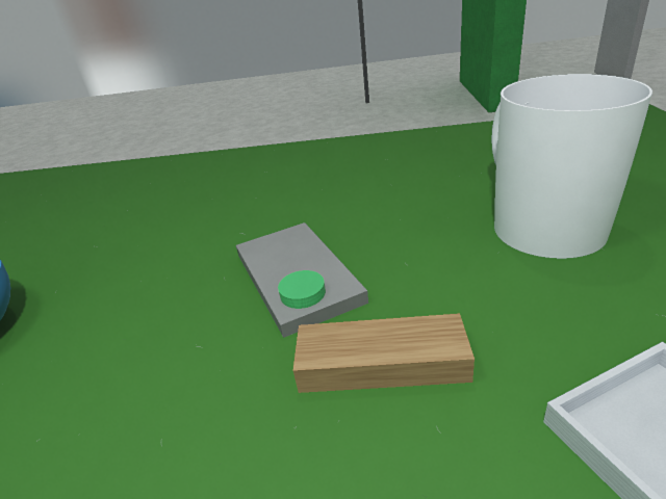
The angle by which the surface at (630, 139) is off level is 89°.
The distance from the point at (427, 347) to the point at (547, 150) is 6.5 inches.
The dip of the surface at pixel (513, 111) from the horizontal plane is 90°.
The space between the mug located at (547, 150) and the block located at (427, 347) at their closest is 4.5 inches.
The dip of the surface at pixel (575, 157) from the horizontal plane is 89°.
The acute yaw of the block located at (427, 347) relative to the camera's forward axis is 84°.
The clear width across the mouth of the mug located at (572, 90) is 3.7 inches.
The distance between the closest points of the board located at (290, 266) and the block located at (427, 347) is 0.6 inches.
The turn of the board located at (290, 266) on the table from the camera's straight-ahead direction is 21°.
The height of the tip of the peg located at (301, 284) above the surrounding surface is 0.4 inches.
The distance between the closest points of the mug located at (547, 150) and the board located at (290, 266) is 5.3 inches.
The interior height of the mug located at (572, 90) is 4.4 inches.
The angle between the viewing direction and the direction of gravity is 57°.
